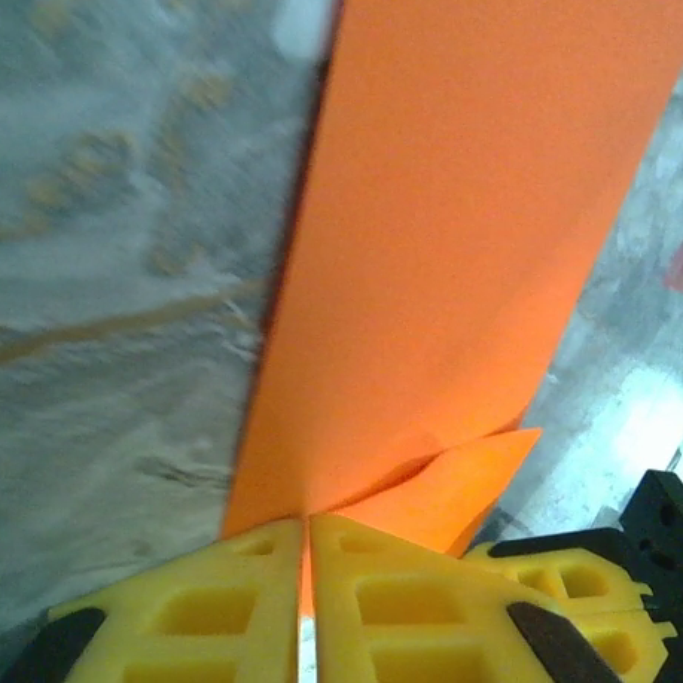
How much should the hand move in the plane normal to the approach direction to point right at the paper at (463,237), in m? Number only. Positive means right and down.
0.025, -0.045
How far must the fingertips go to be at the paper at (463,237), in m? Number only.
0.055
